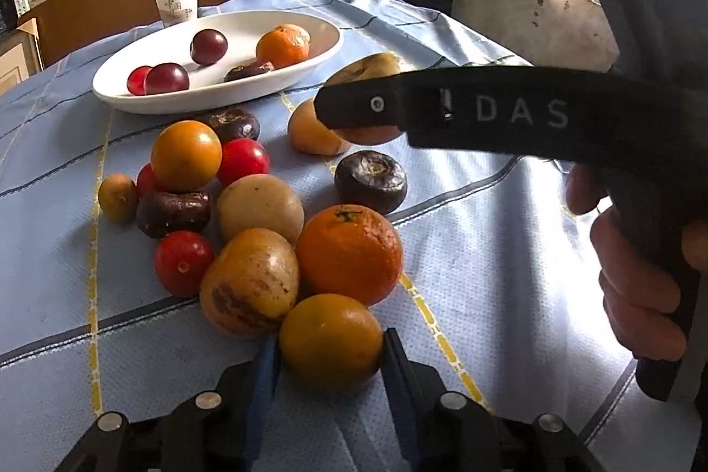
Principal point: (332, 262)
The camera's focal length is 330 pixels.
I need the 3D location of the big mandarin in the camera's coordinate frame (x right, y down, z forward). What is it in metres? (0.008, 0.000, 0.126)
